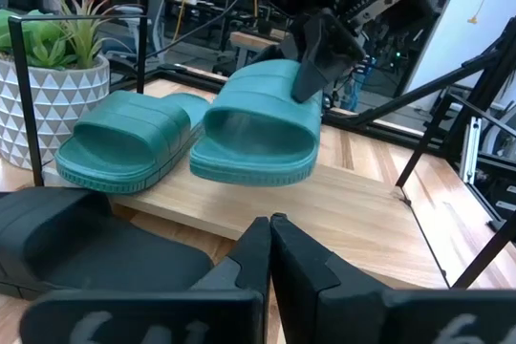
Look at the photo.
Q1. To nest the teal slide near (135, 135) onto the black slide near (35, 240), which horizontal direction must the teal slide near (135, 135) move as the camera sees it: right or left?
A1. Left.

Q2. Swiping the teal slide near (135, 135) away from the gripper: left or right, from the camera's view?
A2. Left.

